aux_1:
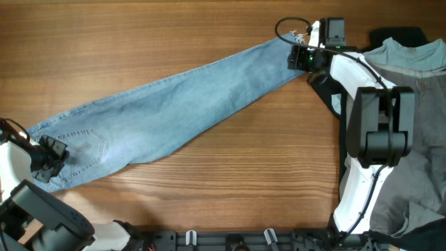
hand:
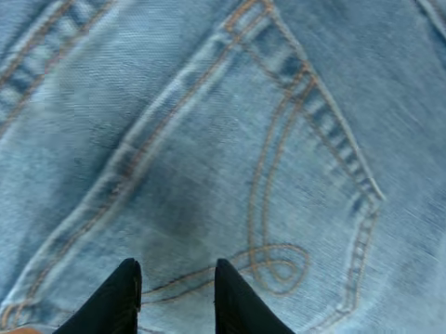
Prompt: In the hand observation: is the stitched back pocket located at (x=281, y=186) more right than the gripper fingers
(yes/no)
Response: Yes.

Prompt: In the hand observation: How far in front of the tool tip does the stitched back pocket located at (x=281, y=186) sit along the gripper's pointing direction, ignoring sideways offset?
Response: About 4 cm.

